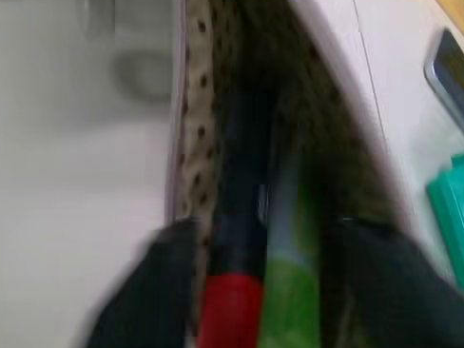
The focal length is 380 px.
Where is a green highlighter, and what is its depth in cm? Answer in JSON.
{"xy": [293, 299], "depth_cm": 10.7}
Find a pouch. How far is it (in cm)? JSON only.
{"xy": [194, 96], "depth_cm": 12.8}
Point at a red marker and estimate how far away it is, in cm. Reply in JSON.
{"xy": [235, 286], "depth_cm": 10.6}
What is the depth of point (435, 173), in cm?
32.1
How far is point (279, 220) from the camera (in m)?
0.120
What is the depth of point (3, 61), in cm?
13.4
